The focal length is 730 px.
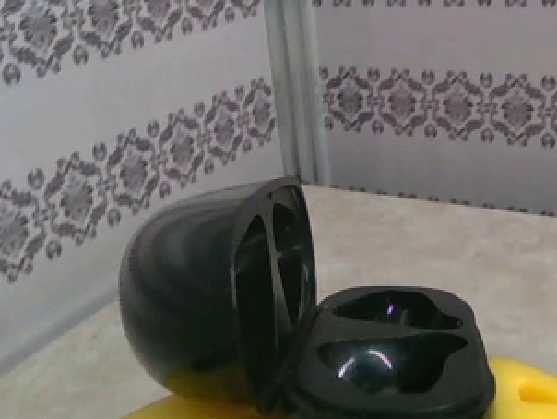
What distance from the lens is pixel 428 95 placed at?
69.9cm

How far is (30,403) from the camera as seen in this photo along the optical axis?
0.467m

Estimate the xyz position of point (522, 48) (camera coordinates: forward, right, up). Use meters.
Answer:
(0.627, 0.221, 0.145)

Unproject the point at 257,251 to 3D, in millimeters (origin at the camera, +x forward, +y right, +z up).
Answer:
(83, -2, -5)

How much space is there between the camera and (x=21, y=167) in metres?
0.533

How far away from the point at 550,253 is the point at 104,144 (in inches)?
14.10

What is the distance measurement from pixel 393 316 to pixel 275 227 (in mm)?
23

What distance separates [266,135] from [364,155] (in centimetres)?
10.5

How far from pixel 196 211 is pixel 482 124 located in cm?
63.7

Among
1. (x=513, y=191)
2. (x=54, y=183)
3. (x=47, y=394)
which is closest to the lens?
(x=47, y=394)

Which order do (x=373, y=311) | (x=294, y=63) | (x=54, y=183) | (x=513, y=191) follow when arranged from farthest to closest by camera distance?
(x=294, y=63)
(x=513, y=191)
(x=54, y=183)
(x=373, y=311)

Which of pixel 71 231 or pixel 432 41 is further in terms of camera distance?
pixel 432 41

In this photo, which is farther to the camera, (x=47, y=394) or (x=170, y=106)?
(x=170, y=106)

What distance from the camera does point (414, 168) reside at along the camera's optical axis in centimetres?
74.1

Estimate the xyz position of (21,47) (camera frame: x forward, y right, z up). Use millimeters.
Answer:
(518, -175, 113)

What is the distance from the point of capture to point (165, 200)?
0.656 metres

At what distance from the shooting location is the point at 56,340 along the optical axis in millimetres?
527

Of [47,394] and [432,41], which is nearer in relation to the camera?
[47,394]

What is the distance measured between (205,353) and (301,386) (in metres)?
0.010

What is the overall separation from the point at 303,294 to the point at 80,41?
506mm

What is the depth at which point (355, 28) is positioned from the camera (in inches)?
28.24

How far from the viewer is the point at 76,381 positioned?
0.483m

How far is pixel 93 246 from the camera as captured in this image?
1.957ft
